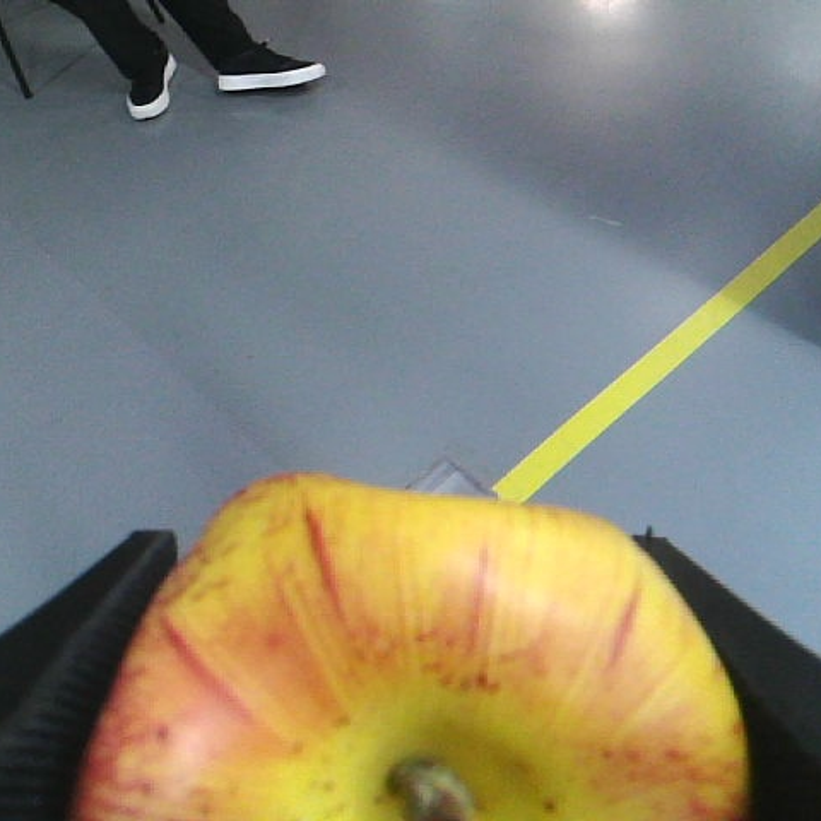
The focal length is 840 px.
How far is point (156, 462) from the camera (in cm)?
142.0
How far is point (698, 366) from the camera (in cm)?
141.4
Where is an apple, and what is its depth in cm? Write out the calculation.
Location: (361, 654)
Edge pixels: (129, 647), (712, 647)
Apparent size = 712 - 129 = 583 px
Actual size: about 5.9 cm
Distance = focal length * actual size / apparent size = 840 * 5.9 / 583 = 8.5 cm
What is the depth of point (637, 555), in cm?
9.3
